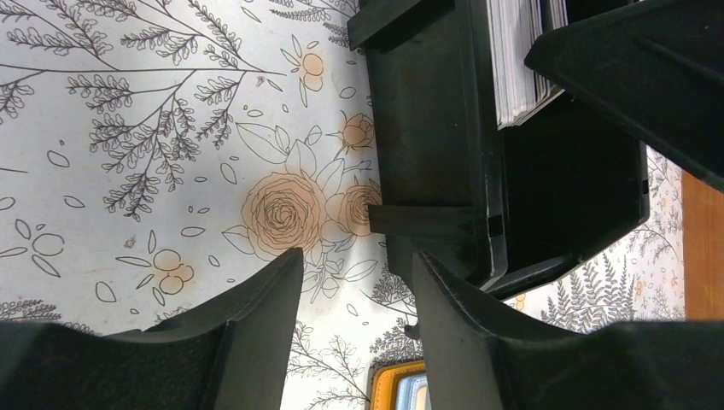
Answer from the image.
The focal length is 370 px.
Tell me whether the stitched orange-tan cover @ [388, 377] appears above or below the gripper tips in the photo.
below
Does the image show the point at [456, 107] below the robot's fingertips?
no
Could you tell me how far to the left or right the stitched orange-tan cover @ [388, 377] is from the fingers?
0.015 metres right
